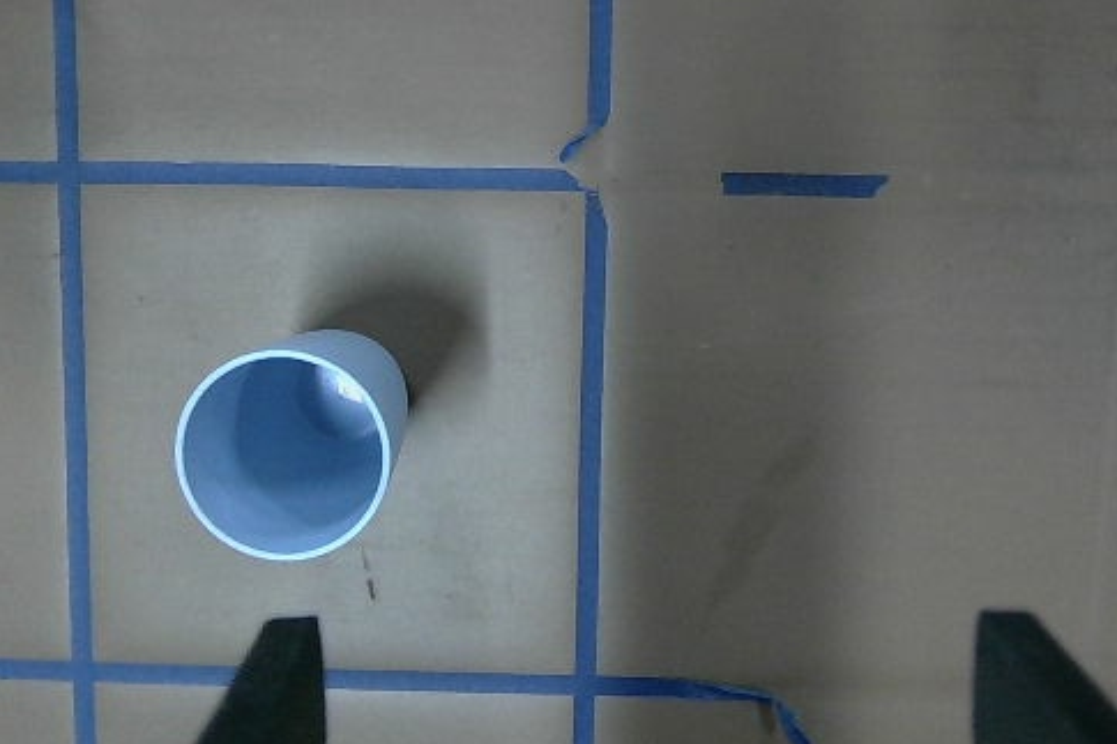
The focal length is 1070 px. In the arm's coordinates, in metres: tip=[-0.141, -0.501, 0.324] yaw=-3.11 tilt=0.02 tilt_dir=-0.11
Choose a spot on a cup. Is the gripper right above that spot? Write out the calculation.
Cup: pixel (293, 427)
Where the gripper would land: (615, 294)
Error right in the image ≈ -0.146 m
Error up in the image ≈ -0.057 m
Image right, in the arm's axes = (cos(yaw), sin(yaw)) = (cos(-3.11), sin(-3.11)) = (-1.000, -0.032)
Image up, in the arm's axes = (-sin(yaw), cos(yaw)) = (0.032, -1.000)
Move = error right × image right + error up × image up = -0.146 × (-1.000, -0.032) + (-0.057) × (0.032, -1.000) = (0.144, 0.062) m
New position = tip + move = (-0.141, -0.501) + (0.144, 0.062) = (0.003, -0.439) m
Distance to move = √(0.144² + 0.062²) = 0.157 m
Lined up (within 0.02 m)? 0.157 ≥ 0.02, so no
